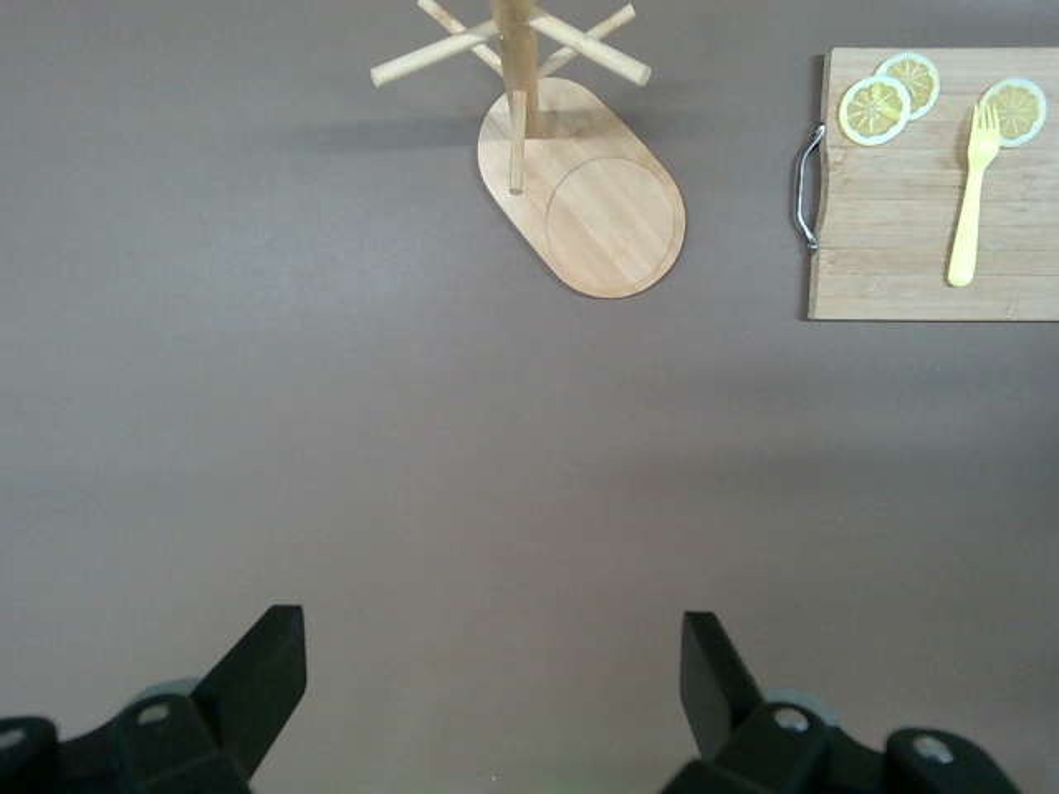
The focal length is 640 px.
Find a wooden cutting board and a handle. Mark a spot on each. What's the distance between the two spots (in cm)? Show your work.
Wooden cutting board: pixel (891, 197), depth ≈ 57.9 cm
Handle: pixel (965, 243), depth ≈ 58.0 cm
Gap across the image ≈ 8.0 cm
Depth gap = 58.0 − 57.9 = 0.1 cm
Distance = √(gap across the image² + depth gap²) = √(8.0² + 0.1²) = 8.0 cm
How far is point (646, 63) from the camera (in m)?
0.580
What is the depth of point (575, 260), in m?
0.600
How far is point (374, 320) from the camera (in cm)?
61.7
